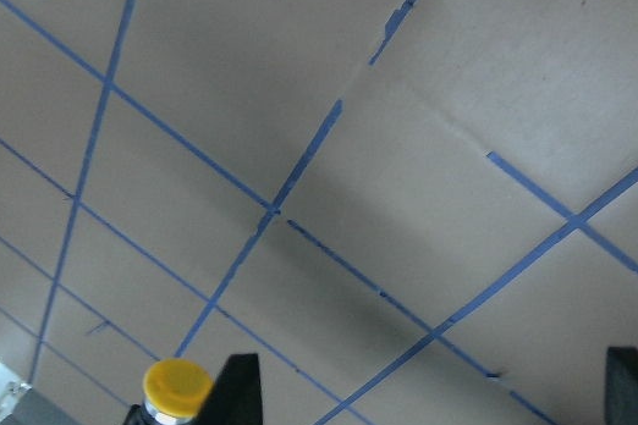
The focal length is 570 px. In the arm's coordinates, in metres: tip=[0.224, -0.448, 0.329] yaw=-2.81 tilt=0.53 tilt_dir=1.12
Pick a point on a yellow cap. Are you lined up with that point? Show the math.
Yellow cap: pixel (177, 385)
Spot straight below the gripper: (569, 40)
Gap right in the picture ~ -0.223 m
Gap up in the picture ~ -0.207 m
Picture right, in the arm's axes = (cos(yaw), sin(yaw)) = (cos(-2.81), sin(-2.81)) = (-0.946, -0.326)
Picture up, in the arm's axes = (-sin(yaw), cos(yaw)) = (0.326, -0.946)
Move = gap right * picture right + gap up * picture up = -0.223 * (-0.946, -0.326) + (-0.207) * (0.326, -0.946) = (0.143, 0.269) m
Goal = tip + move = (0.224, -0.448) + (0.143, 0.269) = (0.367, -0.179) m
Distance to move = sqrt(0.143**2 + 0.269**2) = 0.305 m
Lined up (within 0.02 m)? 0.305 >= 0.02, so no
